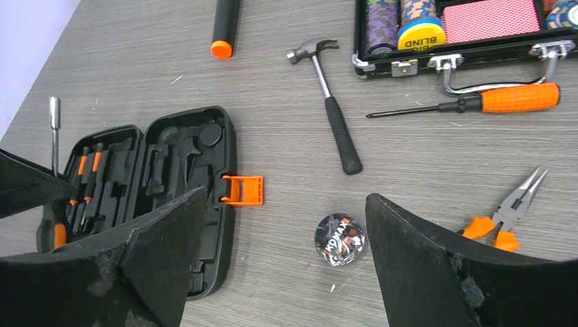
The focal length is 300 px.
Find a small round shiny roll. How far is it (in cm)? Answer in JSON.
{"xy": [341, 239], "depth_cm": 30.2}
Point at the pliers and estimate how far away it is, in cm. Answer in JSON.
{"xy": [512, 212], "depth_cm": 26.7}
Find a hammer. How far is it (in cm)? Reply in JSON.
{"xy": [333, 116], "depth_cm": 36.5}
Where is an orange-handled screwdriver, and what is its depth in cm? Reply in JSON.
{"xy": [491, 100], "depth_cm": 30.2}
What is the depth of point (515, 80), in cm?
32.2
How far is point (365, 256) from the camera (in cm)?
30.6
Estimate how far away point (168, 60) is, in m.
0.54
